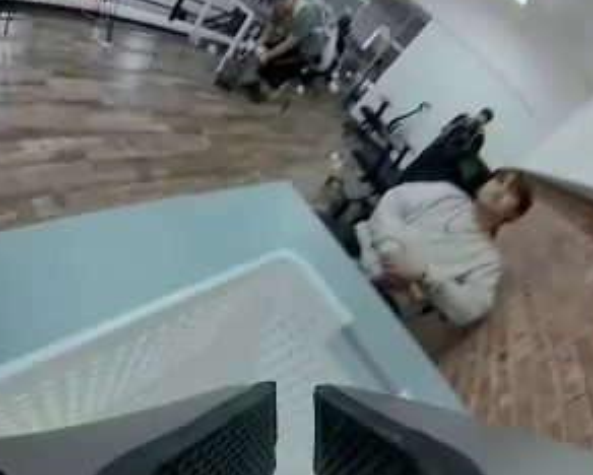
Operator: Depth of the basket near (112, 340) from the viewer?
Robot: 0.16 m
Operator: Camera-to-pixel (472, 29) range?
Robot: 3.59 m
Operator: Please compute the straight-line distance between pixel (472, 29) and the basket near (112, 340).
Robot: 5.34 m
Operator: Tell me how far into the scene pixel (147, 275) sits, measured from the camera.
Robot: 0.42 m
Operator: Does pixel (98, 23) fall at a range of less than 1 m from the camera? Answer yes or no.
Robot: no
Operator: From the camera, how far is pixel (90, 55)?
Robot: 1.85 m
Operator: Calculate the distance from pixel (90, 55) to pixel (437, 29).
Robot: 4.57 m
